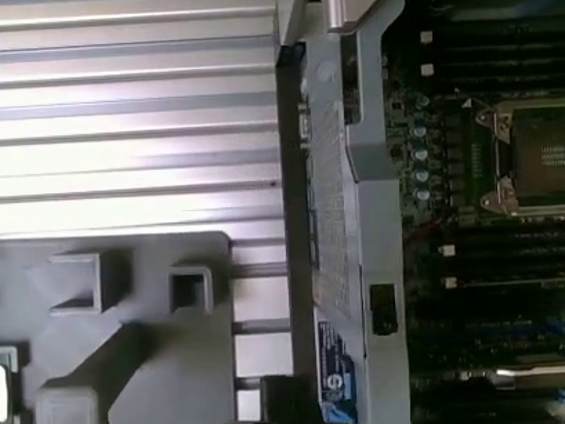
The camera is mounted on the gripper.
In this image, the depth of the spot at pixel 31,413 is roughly 36.1 cm.
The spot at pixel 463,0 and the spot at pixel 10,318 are 35.9 cm apart.
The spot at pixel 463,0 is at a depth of 34.2 cm.
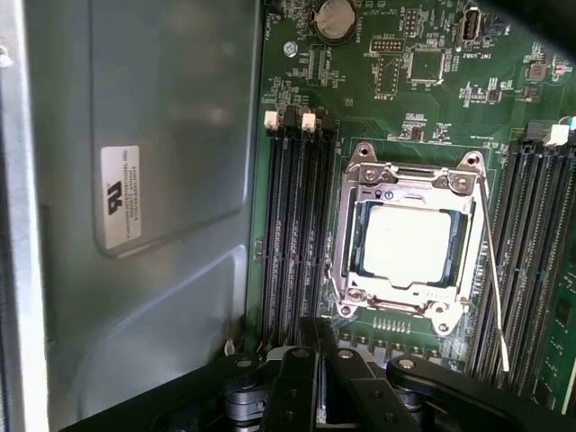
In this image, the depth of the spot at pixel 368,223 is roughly 19.6 cm.
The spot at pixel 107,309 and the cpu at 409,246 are 14.8 cm apart.
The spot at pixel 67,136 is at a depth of 8.6 cm.
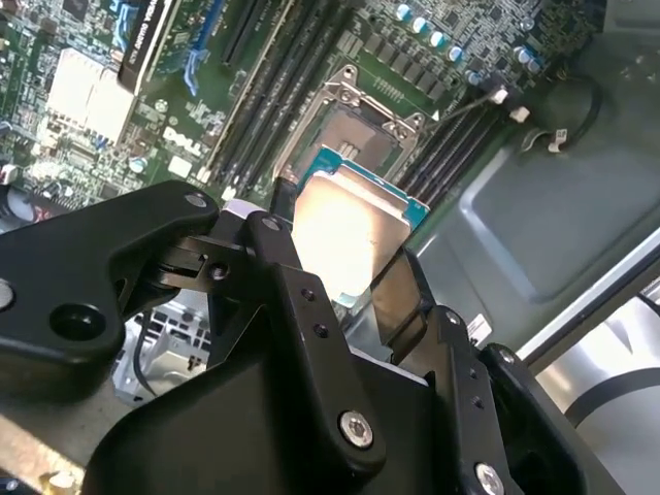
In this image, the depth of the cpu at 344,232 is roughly 14.3 cm.
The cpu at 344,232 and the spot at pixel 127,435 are 9.9 cm apart.
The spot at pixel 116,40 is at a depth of 24.5 cm.
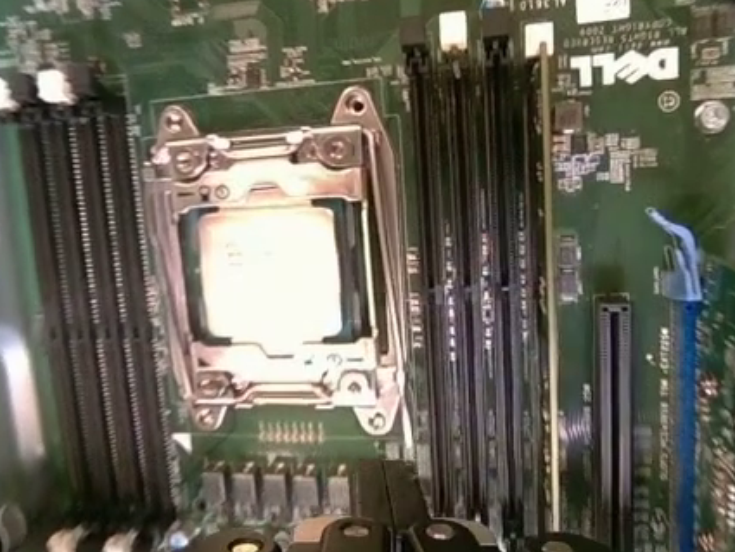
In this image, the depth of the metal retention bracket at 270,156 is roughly 19.4 cm.
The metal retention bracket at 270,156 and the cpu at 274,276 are 3.5 cm apart.
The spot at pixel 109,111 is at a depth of 19.8 cm.
